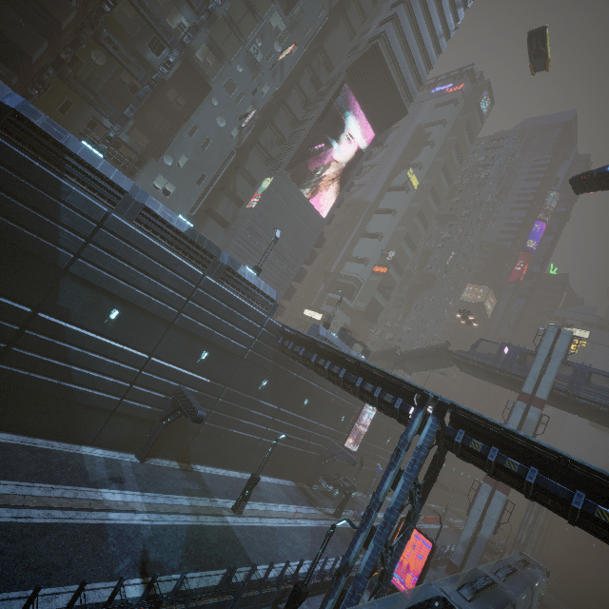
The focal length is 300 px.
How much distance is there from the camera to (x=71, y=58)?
22.6 meters

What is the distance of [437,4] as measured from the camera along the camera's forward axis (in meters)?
39.5

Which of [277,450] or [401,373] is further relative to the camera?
[401,373]

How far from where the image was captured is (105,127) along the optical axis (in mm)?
24891

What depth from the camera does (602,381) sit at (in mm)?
78312

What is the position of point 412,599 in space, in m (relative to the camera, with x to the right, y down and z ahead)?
(6.38, 17.47, 18.00)

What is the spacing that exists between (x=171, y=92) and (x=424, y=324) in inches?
2403

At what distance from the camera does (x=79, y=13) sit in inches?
876

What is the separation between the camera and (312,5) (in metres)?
33.4

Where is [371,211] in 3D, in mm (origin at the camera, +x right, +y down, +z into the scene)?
(14348, -19843, 65125)

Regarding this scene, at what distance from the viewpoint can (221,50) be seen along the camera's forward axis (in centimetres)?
2859

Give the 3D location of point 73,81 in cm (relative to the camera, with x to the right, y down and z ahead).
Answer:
(-1731, -1674, 2284)

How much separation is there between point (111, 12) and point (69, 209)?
1882 cm

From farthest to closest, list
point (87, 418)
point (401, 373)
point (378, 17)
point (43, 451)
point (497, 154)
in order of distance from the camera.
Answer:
point (497, 154) → point (401, 373) → point (378, 17) → point (87, 418) → point (43, 451)

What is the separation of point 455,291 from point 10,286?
258 feet

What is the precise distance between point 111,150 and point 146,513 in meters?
27.2

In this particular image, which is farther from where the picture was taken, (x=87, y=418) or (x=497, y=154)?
(x=497, y=154)

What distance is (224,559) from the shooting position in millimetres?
15117

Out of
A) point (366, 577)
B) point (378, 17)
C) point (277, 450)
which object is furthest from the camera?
point (378, 17)

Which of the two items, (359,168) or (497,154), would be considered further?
(497,154)

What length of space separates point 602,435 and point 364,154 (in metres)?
88.6

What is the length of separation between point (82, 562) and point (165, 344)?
1055 centimetres

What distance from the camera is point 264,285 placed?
76.9ft
